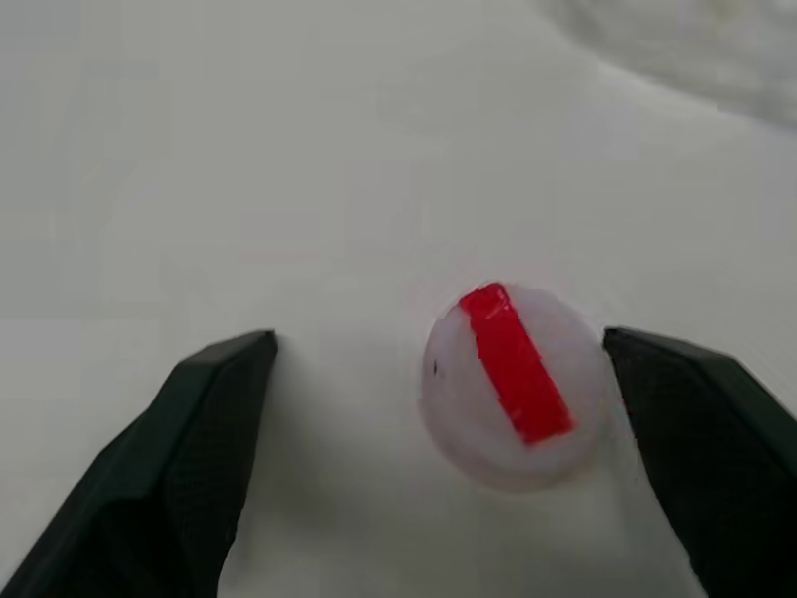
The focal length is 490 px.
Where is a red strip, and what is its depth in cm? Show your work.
Pixel: (529, 398)
Endpoints: (476, 289), (549, 436)
Size in the image = sqrt((549 - 476)^2 + (436 - 289)^2) = 164 px
Real size: about 3.1 cm
Distance = focal length * real size / size in the image = 490 * 3.1 / 164 = 9.3 cm
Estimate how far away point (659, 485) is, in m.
0.08
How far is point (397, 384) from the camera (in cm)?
9.9
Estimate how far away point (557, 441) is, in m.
0.09
